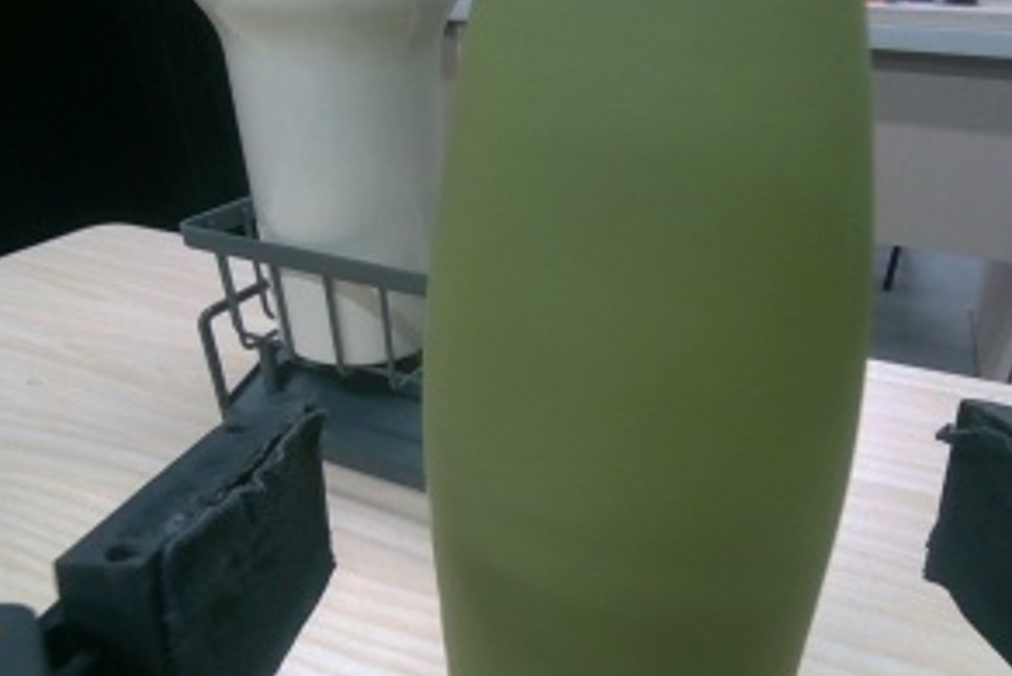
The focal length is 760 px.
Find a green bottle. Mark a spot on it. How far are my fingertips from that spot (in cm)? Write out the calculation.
Where the fingertips would meet: pixel (620, 428), depth ≈ 11.2 cm
Green bottle: pixel (646, 355), depth ≈ 8.7 cm
Forward = object depth - fingertip depth = 8.7 - 11.2 = -2.5 cm
Right of the fingertips ≈ 0.1 cm
Down from the fingertips ≈ -1.0 cm
Distance = √(forward² + right² + down²) = √((-2.5)² + 0.1² + (-1.0)²) = 2.7 cm
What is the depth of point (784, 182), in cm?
8.1
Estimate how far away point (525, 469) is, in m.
0.10
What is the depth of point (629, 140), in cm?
7.9
